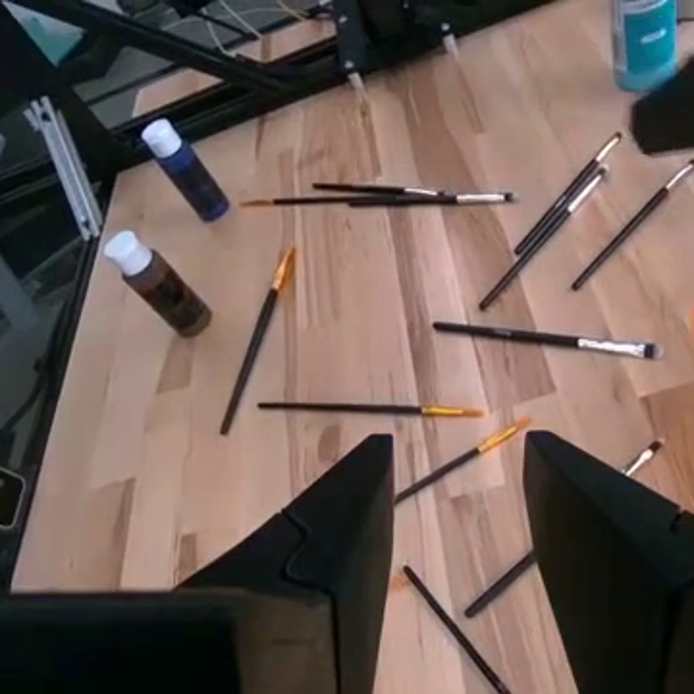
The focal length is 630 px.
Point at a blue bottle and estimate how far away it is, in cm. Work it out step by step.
Location: (176, 157)
Opposite edges: (150, 123), (221, 217)
Size in the image = sqrt((221 - 150)^2 + (217 - 123)^2) = 118 px
Physical size: about 10.3 cm
Depth = focal length * physical size / size in the image = 630 * 10.3 / 118 = 55.0 cm
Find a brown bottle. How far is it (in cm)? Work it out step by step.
Location: (151, 276)
Opposite edges: (112, 238), (204, 329)
Size in the image = sqrt((204 - 112)^2 + (329 - 238)^2) = 129 px
Physical size: about 10.2 cm
Depth = focal length * physical size / size in the image = 630 * 10.2 / 129 = 49.8 cm
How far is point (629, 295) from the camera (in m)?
0.412
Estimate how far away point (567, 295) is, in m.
0.427
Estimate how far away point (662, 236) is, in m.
0.431
